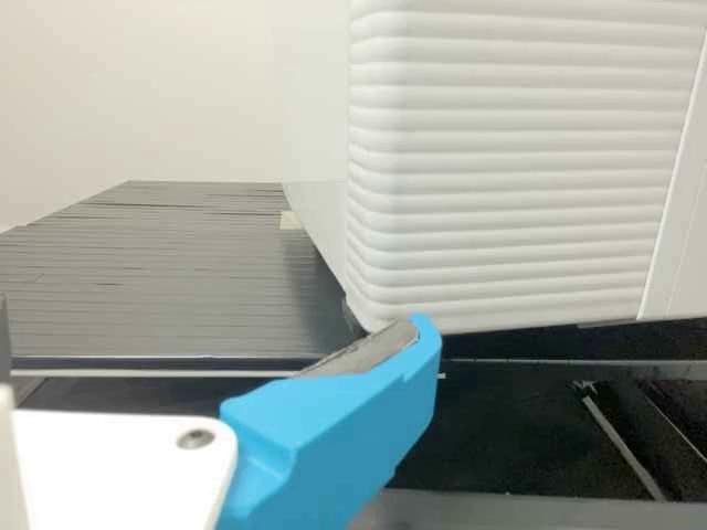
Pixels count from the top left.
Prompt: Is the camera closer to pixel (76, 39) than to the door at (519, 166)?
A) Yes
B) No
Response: B)

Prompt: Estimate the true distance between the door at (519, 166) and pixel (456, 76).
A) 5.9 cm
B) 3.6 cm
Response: B)

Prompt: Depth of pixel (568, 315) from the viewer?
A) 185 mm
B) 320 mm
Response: A)

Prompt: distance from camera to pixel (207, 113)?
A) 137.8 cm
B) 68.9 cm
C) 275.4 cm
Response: B)

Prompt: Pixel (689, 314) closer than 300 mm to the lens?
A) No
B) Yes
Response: B)

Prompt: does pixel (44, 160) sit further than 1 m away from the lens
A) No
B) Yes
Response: A)

